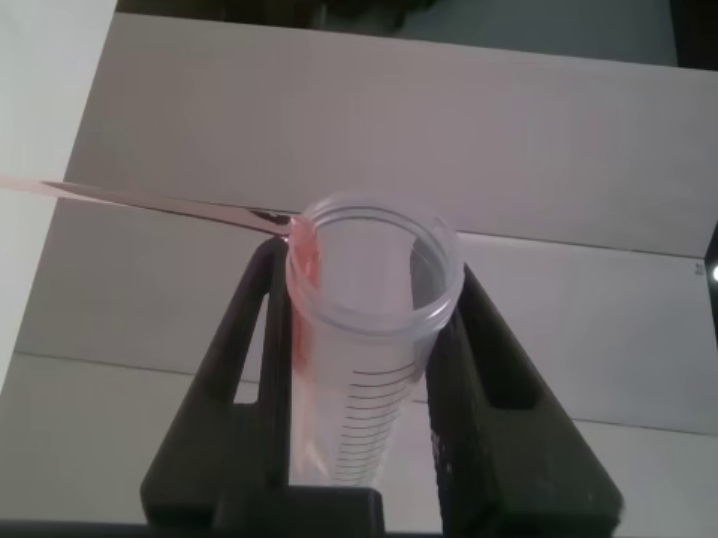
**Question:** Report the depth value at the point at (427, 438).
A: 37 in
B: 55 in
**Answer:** A: 37 in

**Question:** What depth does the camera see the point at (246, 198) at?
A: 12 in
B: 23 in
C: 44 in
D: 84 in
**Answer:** C: 44 in

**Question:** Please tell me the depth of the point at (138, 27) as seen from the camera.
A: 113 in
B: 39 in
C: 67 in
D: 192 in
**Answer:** B: 39 in

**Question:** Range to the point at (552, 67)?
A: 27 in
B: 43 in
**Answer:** B: 43 in

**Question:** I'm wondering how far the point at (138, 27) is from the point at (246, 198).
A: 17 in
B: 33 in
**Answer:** A: 17 in

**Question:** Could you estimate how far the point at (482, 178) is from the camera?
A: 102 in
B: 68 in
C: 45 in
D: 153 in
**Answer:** C: 45 in

